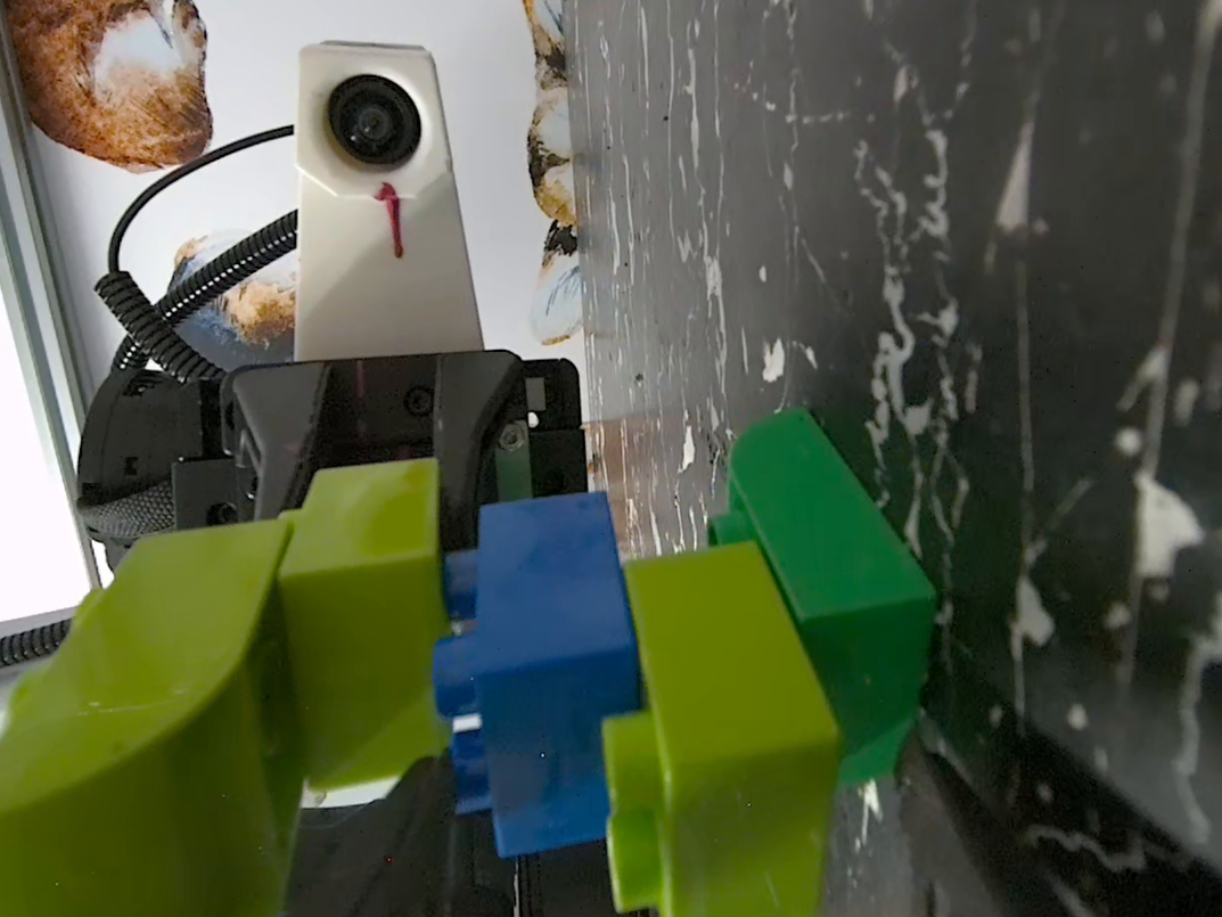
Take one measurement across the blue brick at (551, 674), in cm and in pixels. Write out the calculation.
True size ≈ 2.3 cm
Opposite edges: (435, 690), (637, 663)
Size in pixels = √((637 - 435)² + (690 - 663)²) = 204 px
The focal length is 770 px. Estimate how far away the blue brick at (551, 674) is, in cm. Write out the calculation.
Distance from the camera = focal length × true size / size in pixels = 770 × 2.3 / 204 = 8.7 cm
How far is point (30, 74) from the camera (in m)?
0.576
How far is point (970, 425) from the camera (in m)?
0.083
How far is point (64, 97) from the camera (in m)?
0.584
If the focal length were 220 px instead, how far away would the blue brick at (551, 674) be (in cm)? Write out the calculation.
Distance from the camera = focal length × true size / size in pixels = 220 × 2.3 / 204 = 2.5 cm
